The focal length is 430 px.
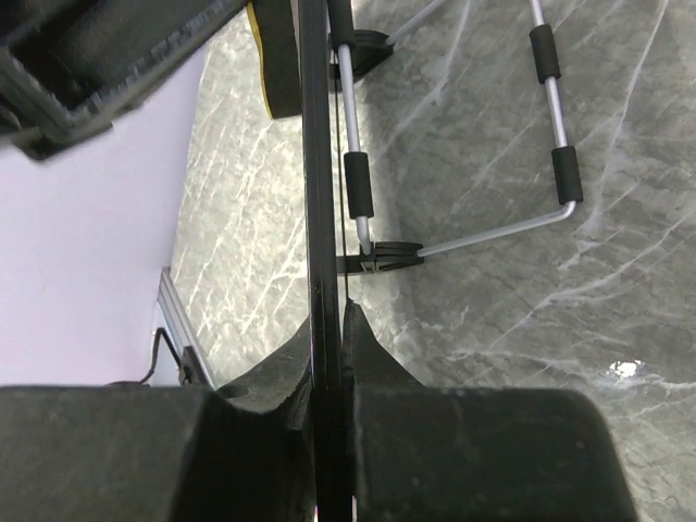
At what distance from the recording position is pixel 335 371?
3.47 inches

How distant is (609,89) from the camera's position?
0.189 metres

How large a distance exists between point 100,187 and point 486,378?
64.7 cm

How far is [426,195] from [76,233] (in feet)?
2.055

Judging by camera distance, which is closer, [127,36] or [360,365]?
[360,365]

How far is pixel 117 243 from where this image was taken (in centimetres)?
71.2

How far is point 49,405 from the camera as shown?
33mm

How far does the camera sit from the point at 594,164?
19.4cm

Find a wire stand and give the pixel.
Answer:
[554, 120]

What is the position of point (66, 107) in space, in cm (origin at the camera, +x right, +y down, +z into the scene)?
(-7.7, -4.0, 11.2)

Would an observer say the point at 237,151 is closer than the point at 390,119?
No

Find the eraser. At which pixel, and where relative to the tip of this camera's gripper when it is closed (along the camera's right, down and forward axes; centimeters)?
[268, 66], offset (-2.2, -7.8, -1.7)

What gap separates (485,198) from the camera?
0.240m

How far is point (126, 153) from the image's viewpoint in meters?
0.644

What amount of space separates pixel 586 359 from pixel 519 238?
6.7 centimetres

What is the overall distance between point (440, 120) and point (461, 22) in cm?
5.7

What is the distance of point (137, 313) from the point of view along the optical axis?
31.75 inches

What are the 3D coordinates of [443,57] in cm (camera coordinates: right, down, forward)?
(5.3, -12.5, 26.3)

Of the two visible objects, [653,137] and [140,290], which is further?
[140,290]
